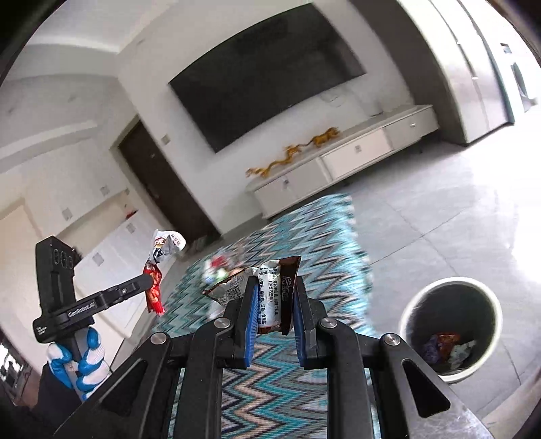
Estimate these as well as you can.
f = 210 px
[request] Less than 0.6 metres between the lens and the big dark television at (x=266, y=88)?
[reply] No
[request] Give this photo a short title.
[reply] Robot grippers tidying a living room
[request] I want the one farther from the camera, the spot at (x=109, y=246) or the low white cabinet at (x=342, y=162).
[reply] spot at (x=109, y=246)
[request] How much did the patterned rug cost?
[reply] The photo doesn't show what the rug cost, so I can't tell.
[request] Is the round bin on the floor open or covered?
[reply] Open at the top
[request] Say the depth of the spot at (x=283, y=140). (in m) Roughly is fine.
[reply] 1.7
